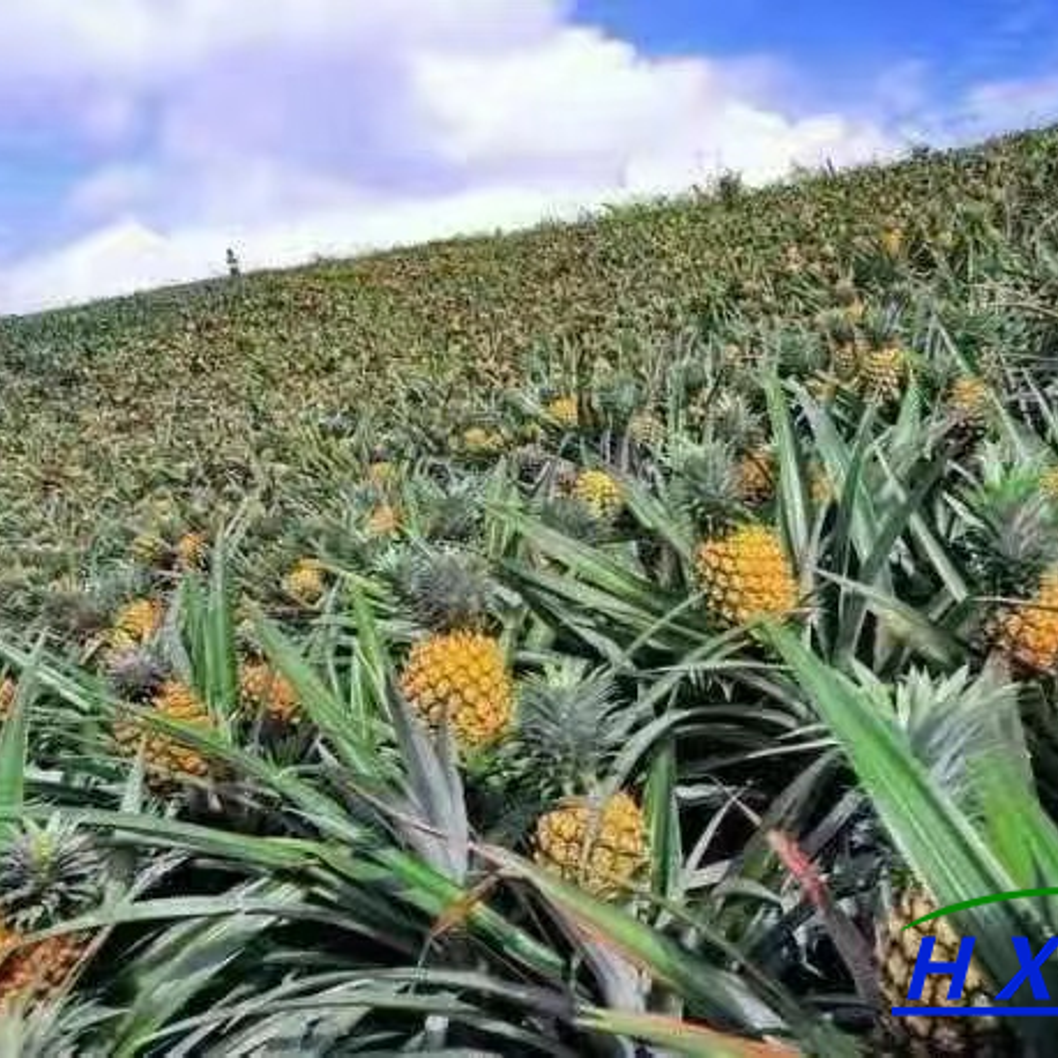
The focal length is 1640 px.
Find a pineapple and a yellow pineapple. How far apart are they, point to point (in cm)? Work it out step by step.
Pineapple: pixel (574, 781), depth ≈ 175.9 cm
Yellow pineapple: pixel (456, 654), depth ≈ 188.5 cm
Offset across the image ≈ 19.3 cm
Depth offset = 188.5 - 175.9 = 12.6 cm
Total distance = √(offset across the image² + depth offset²) = √(19.3² + 12.6²) = 23.0 cm
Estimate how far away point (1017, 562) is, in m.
1.877
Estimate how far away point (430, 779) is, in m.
1.714
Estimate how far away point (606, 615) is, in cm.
223.3
